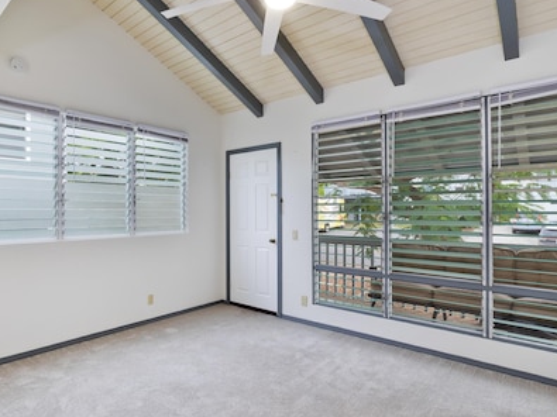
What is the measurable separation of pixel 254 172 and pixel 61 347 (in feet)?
9.45

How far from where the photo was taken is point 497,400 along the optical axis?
9.34ft

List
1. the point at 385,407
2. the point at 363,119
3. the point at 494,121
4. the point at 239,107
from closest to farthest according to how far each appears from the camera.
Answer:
the point at 385,407 → the point at 494,121 → the point at 363,119 → the point at 239,107

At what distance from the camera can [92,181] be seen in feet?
11.7

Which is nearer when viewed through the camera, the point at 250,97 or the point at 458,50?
the point at 458,50

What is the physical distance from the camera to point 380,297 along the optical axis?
13.0 feet

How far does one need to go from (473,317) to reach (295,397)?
177 centimetres

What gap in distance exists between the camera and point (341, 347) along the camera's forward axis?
12.3 feet

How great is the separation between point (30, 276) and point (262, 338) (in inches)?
88.6

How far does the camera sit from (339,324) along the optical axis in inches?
165

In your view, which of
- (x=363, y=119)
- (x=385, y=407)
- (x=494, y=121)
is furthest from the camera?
(x=363, y=119)

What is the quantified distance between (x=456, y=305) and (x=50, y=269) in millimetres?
3604

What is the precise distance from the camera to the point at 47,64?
325cm

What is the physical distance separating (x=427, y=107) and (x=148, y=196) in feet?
9.49

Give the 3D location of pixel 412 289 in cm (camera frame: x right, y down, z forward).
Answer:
(121, 75, 379)

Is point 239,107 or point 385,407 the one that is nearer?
point 385,407

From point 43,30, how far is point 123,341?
2983 mm

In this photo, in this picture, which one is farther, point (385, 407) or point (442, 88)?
point (442, 88)

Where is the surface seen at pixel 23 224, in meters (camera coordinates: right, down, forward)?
(-2.20, 0.14, 3.05)

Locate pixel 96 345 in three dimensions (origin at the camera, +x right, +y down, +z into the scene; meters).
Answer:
(-1.72, 1.30, 3.43)

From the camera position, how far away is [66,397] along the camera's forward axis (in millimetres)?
2468

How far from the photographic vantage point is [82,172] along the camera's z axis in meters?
3.48

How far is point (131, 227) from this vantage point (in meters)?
3.95
